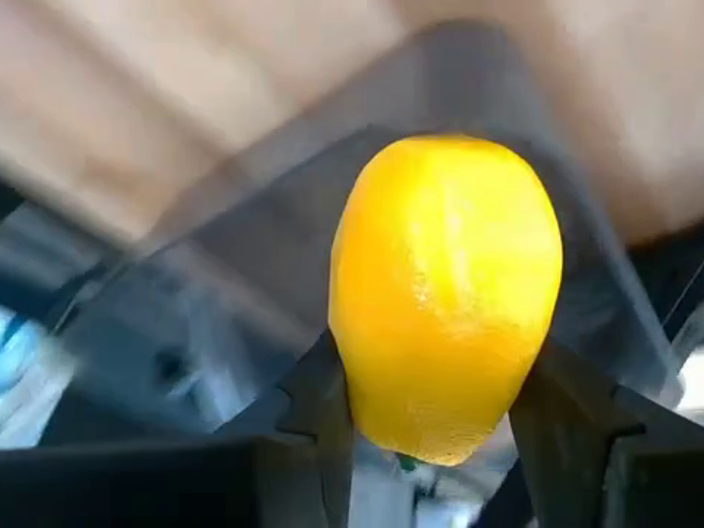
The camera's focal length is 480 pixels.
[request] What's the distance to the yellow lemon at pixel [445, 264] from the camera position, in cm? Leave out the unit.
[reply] 7.4
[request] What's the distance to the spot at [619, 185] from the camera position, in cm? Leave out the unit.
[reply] 18.2
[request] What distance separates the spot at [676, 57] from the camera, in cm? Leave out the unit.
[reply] 14.4
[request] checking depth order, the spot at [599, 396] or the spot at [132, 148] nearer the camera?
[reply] spot at [599, 396]
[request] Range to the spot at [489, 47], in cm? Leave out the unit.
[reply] 14.9
